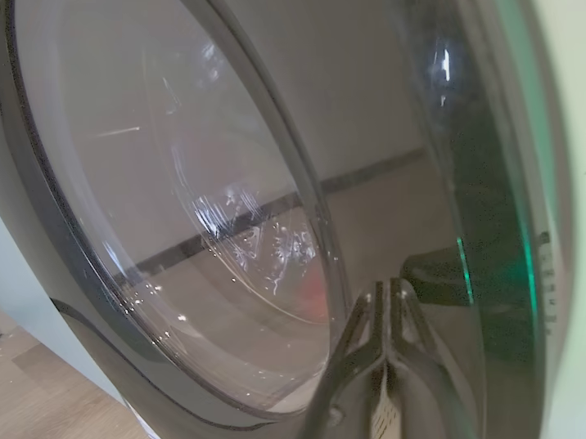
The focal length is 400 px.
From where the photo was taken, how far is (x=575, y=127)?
3.75 inches

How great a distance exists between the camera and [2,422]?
843mm

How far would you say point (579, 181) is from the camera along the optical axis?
0.101 m

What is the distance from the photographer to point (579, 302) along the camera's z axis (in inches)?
4.51

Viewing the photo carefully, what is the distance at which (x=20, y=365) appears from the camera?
38.99 inches

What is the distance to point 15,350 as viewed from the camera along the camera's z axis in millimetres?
1043

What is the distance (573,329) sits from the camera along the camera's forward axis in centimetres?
11.9

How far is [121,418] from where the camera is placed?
0.793 meters
